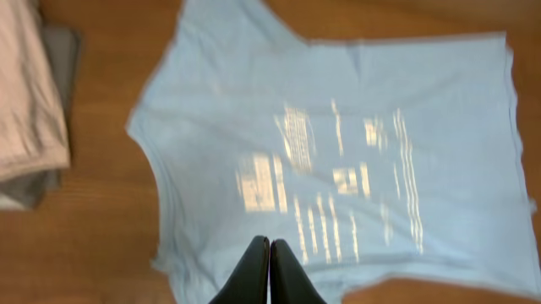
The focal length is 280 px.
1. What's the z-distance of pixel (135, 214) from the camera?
40.8 cm
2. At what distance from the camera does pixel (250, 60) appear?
46.0 cm
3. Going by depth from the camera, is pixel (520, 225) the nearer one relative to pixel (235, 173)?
no
